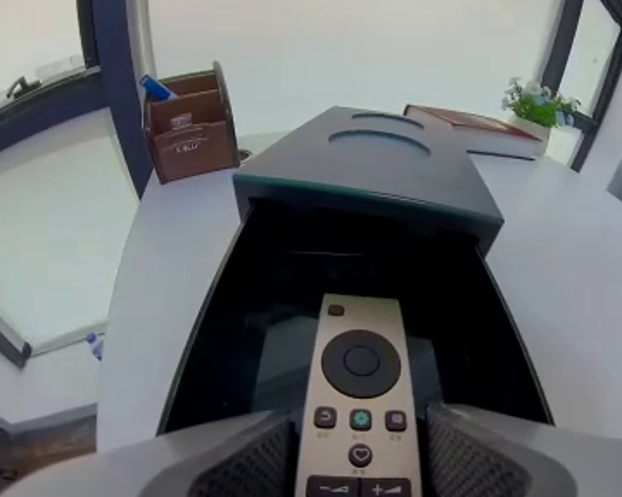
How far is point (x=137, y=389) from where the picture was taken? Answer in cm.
The camera is 11.8 cm from point (x=137, y=389).
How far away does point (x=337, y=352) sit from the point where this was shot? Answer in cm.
About 9.9 cm from the camera.
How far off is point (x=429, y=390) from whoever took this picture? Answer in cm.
Point (x=429, y=390) sits about 10.7 cm away.
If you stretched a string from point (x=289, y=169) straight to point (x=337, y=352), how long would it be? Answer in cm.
Around 10.1 cm.
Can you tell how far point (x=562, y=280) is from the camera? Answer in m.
Roughly 0.166 m.
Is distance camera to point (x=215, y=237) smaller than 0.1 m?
No
